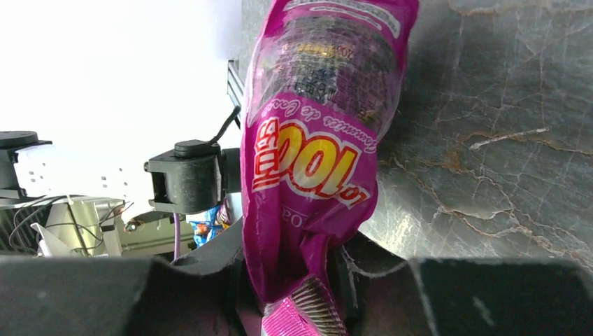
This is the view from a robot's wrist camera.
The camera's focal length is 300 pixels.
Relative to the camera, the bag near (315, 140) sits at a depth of 3.5 in.
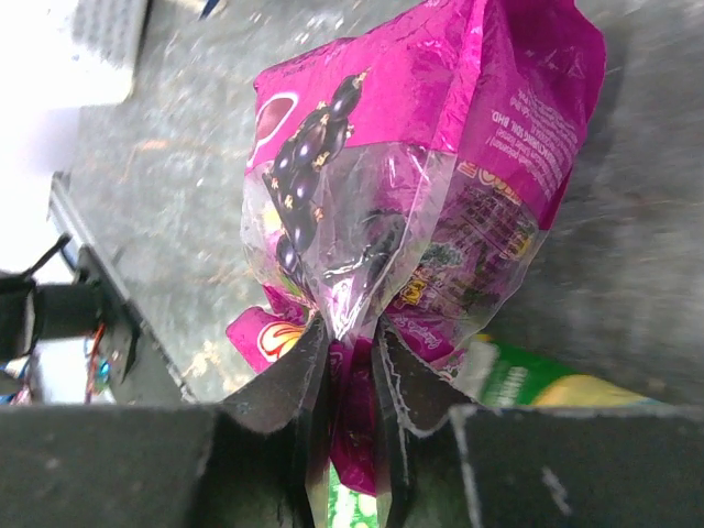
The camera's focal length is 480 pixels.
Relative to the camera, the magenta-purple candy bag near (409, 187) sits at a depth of 4.5 in.
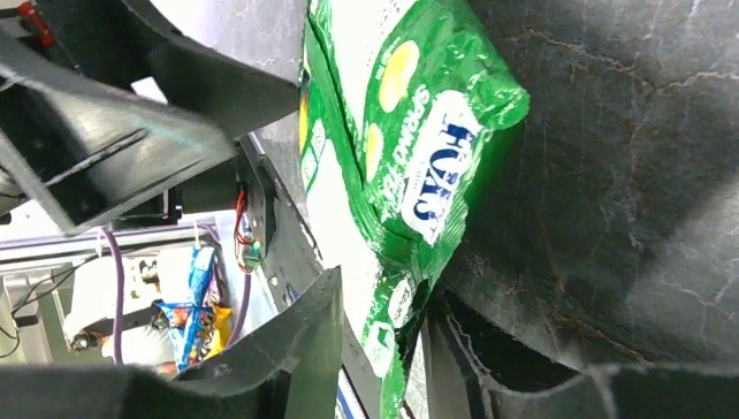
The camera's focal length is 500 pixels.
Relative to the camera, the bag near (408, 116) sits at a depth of 4.5 in.
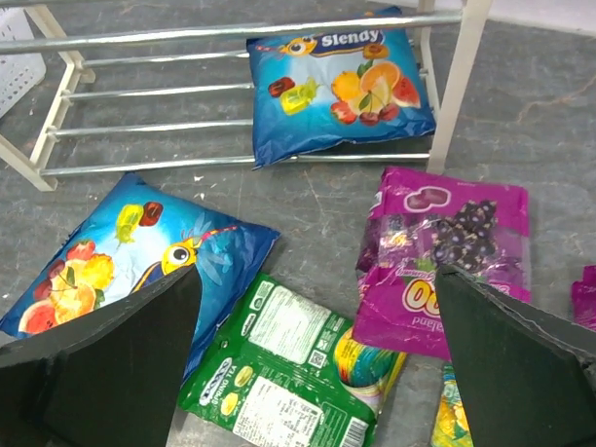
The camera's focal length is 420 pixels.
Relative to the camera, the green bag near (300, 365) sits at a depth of 13.6 in.
